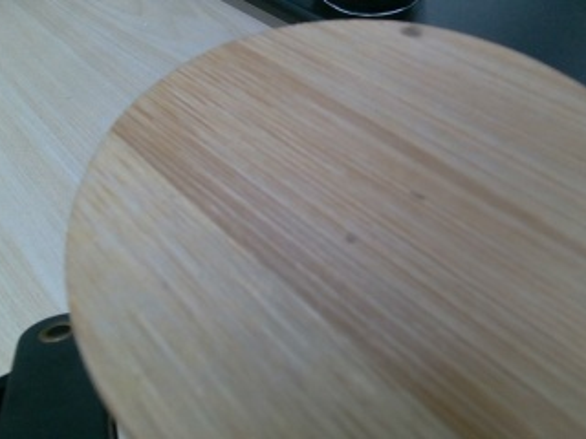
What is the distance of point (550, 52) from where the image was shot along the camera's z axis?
20.3 cm

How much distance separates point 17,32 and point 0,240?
161mm

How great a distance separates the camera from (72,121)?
7.94 inches

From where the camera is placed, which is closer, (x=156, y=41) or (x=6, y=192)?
(x=6, y=192)

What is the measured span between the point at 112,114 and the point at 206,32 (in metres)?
0.080

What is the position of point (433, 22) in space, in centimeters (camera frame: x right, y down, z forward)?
(7.9, -11.1, 22.1)

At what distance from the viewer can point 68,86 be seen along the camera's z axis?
0.217 metres

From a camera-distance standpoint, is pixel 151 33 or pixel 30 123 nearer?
pixel 30 123

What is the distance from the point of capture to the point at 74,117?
0.203 metres

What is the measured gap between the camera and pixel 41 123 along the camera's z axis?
0.202 metres

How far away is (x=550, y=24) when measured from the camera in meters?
0.216

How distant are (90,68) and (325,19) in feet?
0.446

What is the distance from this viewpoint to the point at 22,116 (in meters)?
0.206

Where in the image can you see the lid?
(389, 247)

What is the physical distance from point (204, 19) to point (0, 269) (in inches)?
7.14

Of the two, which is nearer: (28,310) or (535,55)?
(28,310)

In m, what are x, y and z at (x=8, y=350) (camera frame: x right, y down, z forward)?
(-0.098, 0.045, 0.138)

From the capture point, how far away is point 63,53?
23.4cm
